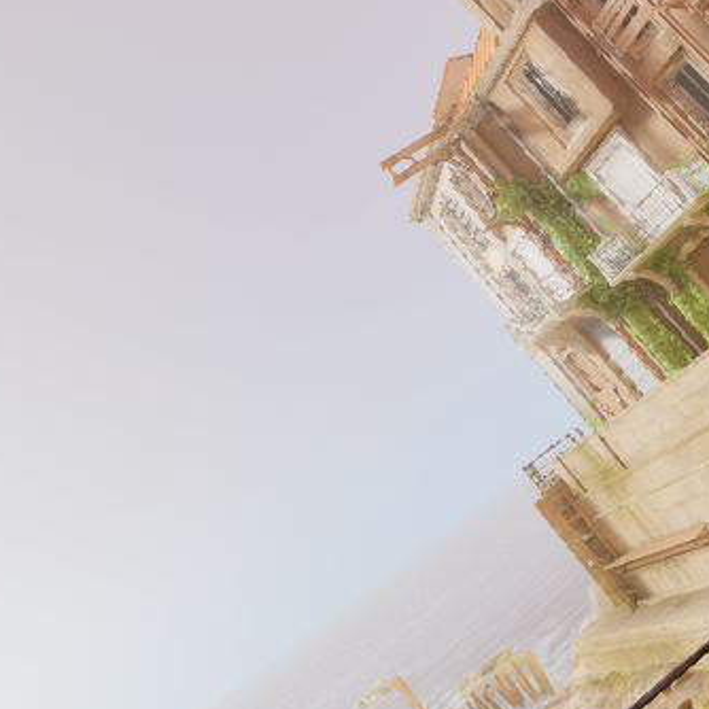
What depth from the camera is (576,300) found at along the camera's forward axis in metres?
24.6

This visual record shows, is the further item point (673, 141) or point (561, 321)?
point (561, 321)

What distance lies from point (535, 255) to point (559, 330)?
296cm

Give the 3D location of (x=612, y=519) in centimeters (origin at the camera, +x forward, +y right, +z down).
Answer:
(2216, 862, 561)

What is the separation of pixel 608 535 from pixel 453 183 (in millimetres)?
15123

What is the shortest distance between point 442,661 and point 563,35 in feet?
176

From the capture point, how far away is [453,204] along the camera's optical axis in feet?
98.3

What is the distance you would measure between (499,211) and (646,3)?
24.3ft

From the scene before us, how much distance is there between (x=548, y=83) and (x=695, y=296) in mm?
8254

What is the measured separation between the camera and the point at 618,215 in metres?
23.6

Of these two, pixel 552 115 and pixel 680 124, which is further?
pixel 552 115

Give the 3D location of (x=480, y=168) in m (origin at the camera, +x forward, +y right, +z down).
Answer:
(26.72, 4.67, -6.54)

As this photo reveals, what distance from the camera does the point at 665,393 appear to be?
18466 mm

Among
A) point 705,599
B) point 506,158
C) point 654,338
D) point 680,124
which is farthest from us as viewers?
point 506,158

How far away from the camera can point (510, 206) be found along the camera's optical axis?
1010 inches

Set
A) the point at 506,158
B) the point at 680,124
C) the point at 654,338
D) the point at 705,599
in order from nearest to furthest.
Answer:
the point at 705,599 < the point at 680,124 < the point at 654,338 < the point at 506,158

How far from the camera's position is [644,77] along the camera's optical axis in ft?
71.4

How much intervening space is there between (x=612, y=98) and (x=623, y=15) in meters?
2.10

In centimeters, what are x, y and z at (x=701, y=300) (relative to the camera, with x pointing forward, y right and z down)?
(2191, 1081, -147)

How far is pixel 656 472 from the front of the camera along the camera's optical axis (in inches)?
776

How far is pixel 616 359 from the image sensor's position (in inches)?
1028

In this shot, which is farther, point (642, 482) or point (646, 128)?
point (646, 128)

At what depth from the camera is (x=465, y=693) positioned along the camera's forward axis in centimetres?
3832
